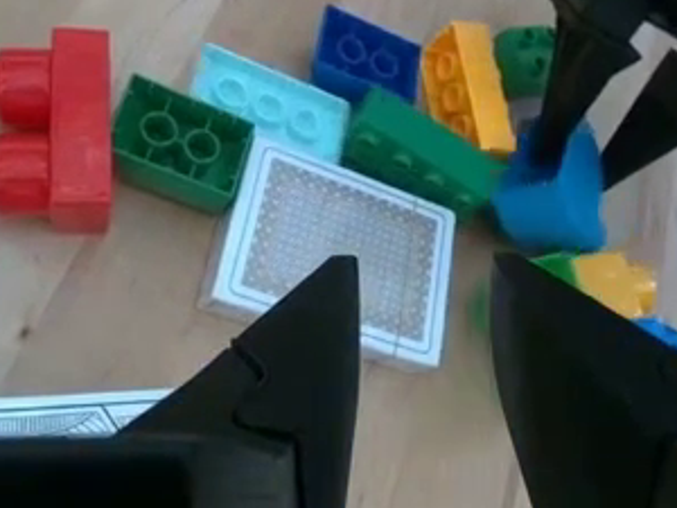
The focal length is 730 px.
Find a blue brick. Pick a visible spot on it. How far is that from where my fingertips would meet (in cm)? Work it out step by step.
Where the fingertips would meet: at (419, 278), depth ≈ 11.0 cm
Blue brick: at (368, 59), depth ≈ 31.5 cm
Forward = object depth − fingertip depth = 31.5 − 11.0 = 20.5 cm
Right of the fingertips ≈ -0.2 cm
Down from the fingertips ≈ -5.8 cm
Total distance = √(forward² + right² + down²) = √(20.5² + (-0.2)² + (-5.8)²) = 21.3 cm
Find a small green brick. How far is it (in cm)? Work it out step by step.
Location: (407, 152)
Opposite edges: (405, 189), (437, 124)
Span in pixels = √((437 − 405)² + (189 − 124)²) = 72 px
Physical span ≈ 3.0 cm
Depth = focal length × physical span / span in pixels = 730 × 3.0 / 72 = 30.4 cm
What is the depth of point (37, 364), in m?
0.228
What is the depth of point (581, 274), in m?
0.305
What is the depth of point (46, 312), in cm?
23.6
